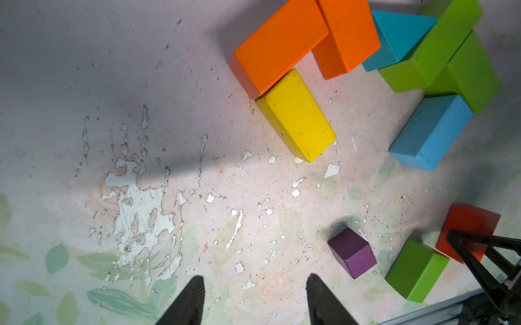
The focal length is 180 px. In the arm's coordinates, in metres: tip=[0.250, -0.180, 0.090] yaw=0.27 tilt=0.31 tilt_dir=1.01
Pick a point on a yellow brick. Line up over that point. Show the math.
Yellow brick: at (290, 109)
Spot straight below the gripper: (237, 206)
Error right in the image ≈ 0.035 m
Error up in the image ≈ 0.079 m
Image right, in the arm's axes = (cos(yaw), sin(yaw)) = (cos(0.27), sin(0.27)) = (0.964, 0.267)
Image up, in the arm's axes = (-sin(yaw), cos(yaw)) = (-0.267, 0.964)
Move = error right * image right + error up * image up = 0.035 * (0.964, 0.267) + 0.079 * (-0.267, 0.964) = (0.013, 0.086) m
Goal = tip + move = (0.250, -0.180) + (0.013, 0.086) = (0.263, -0.094) m
Distance to move = sqrt(0.013^2 + 0.086^2) = 0.087 m
Lined up already (within 0.02 m)? 0.087 >= 0.02, so no
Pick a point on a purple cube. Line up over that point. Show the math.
Purple cube: at (350, 247)
Spot straight below the gripper: (237, 206)
Error right in the image ≈ 0.108 m
Error up in the image ≈ -0.043 m
Image right, in the arm's axes = (cos(yaw), sin(yaw)) = (cos(0.27), sin(0.27)) = (0.964, 0.267)
Image up, in the arm's axes = (-sin(yaw), cos(yaw)) = (-0.267, 0.964)
Move = error right * image right + error up * image up = 0.108 * (0.964, 0.267) + (-0.043) * (-0.267, 0.964) = (0.116, -0.013) m
Goal = tip + move = (0.250, -0.180) + (0.116, -0.013) = (0.366, -0.193) m
Distance to move = sqrt(0.116^2 + (-0.013)^2) = 0.117 m
Lined up already (within 0.02 m)? 0.117 >= 0.02, so no
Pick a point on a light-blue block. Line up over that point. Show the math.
Light-blue block: at (442, 115)
Spot straight below the gripper: (237, 206)
Error right in the image ≈ 0.175 m
Error up in the image ≈ 0.075 m
Image right, in the arm's axes = (cos(yaw), sin(yaw)) = (cos(0.27), sin(0.27)) = (0.964, 0.267)
Image up, in the arm's axes = (-sin(yaw), cos(yaw)) = (-0.267, 0.964)
Move = error right * image right + error up * image up = 0.175 * (0.964, 0.267) + 0.075 * (-0.267, 0.964) = (0.149, 0.119) m
Goal = tip + move = (0.250, -0.180) + (0.149, 0.119) = (0.399, -0.061) m
Distance to move = sqrt(0.149^2 + 0.119^2) = 0.191 m
Lined up already (within 0.02 m)? 0.191 >= 0.02, so no
